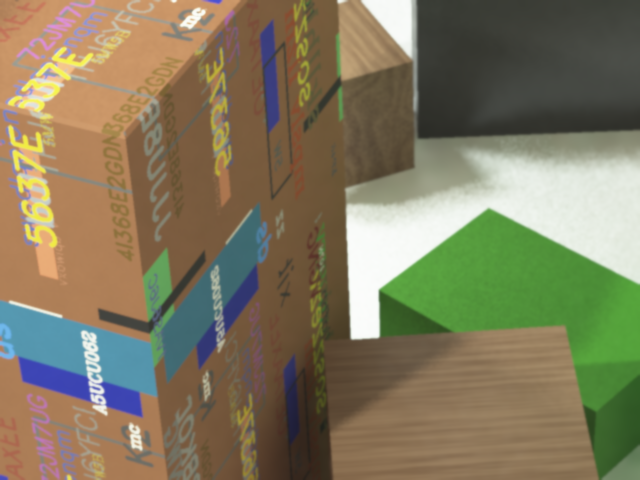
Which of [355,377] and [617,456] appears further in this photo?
[617,456]

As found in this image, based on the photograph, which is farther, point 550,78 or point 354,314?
point 550,78

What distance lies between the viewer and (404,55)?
0.611 meters

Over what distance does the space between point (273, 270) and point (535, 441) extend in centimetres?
7.1

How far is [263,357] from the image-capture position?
18.06 inches

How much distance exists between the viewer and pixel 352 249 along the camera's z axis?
23.77 inches

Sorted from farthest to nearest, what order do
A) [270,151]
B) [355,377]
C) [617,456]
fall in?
[617,456] > [355,377] > [270,151]

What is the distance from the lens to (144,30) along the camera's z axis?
0.396 m

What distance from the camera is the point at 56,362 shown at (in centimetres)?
41.7

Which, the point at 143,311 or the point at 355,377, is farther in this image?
the point at 355,377

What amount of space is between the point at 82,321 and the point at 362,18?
0.247 metres

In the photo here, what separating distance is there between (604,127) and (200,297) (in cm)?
25.9

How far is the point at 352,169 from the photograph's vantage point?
62.4 cm

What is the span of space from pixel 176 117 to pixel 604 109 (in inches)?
11.02

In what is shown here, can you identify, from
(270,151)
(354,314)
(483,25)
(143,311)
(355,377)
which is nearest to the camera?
(143,311)

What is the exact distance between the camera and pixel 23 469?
44.4cm

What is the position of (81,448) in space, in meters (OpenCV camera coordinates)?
(-0.051, 0.045, 0.431)

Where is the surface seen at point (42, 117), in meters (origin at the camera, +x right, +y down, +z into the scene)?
(-0.052, -0.023, 0.375)

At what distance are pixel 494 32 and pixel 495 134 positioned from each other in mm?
39

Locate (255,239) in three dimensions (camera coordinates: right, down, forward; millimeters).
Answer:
(-14, 0, 438)

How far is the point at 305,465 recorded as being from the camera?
0.503 meters

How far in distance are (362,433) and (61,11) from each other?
4.83 inches

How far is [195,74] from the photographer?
390mm
